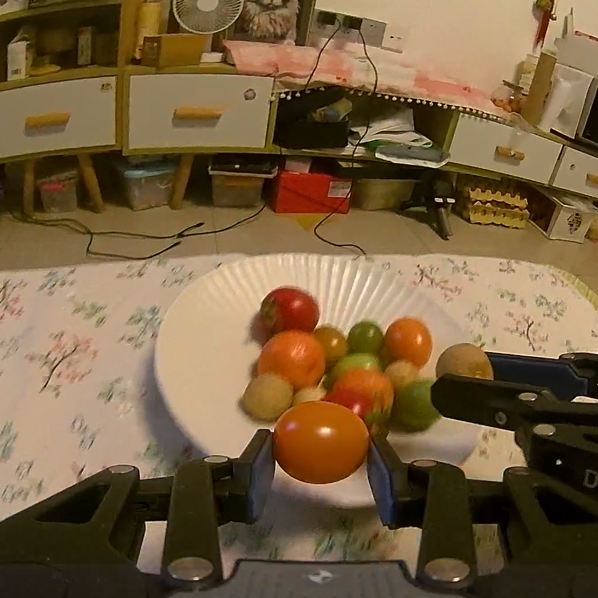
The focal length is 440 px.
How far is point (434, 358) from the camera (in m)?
0.300
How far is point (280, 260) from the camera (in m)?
0.333
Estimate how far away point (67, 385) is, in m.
0.254
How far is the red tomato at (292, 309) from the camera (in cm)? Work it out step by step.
Actual size ≈ 3.9 cm
Endpoints: (259, 311), (318, 308)
Apparent size = √((318 - 259)² + (311 - 308)²) = 59 px
Depth = focal length × actual size / apparent size = 440 × 3.9 / 59 = 29.1 cm
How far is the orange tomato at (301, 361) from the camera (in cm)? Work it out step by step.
Actual size ≈ 3.9 cm
Endpoints: (264, 345), (324, 371)
Apparent size = √((324 - 264)² + (371 - 345)²) = 65 px
Depth = focal length × actual size / apparent size = 440 × 3.9 / 65 = 26.4 cm
